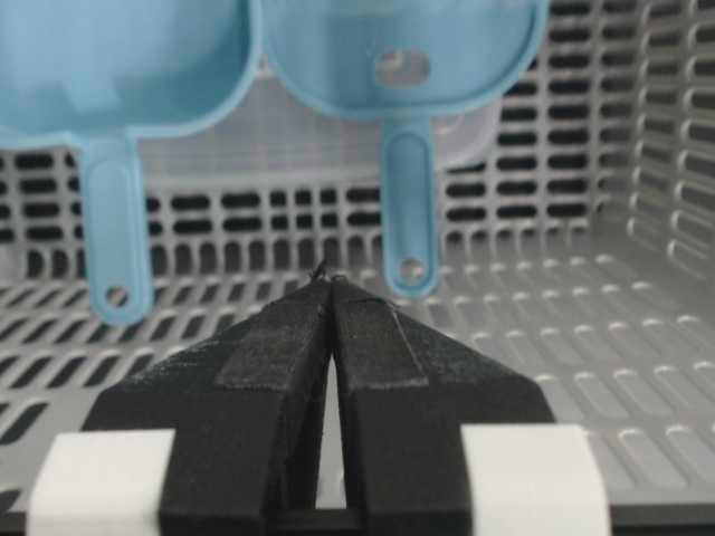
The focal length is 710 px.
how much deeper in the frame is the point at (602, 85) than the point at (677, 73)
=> The difference in camera distance, the point at (602, 85) minus the point at (677, 73), is 5.7 centimetres.
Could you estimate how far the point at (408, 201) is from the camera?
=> Seen from the camera, the point at (408, 201) lies at a depth of 33.4 centimetres.
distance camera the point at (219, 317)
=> The z-distance from the camera to the point at (219, 317) is 36.8 centimetres.
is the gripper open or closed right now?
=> it looks closed, with the finger tips together.
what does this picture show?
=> a black gripper with white patches points into a grey slotted plastic crate where two light blue scoop-like tools with handles are propped against the side.
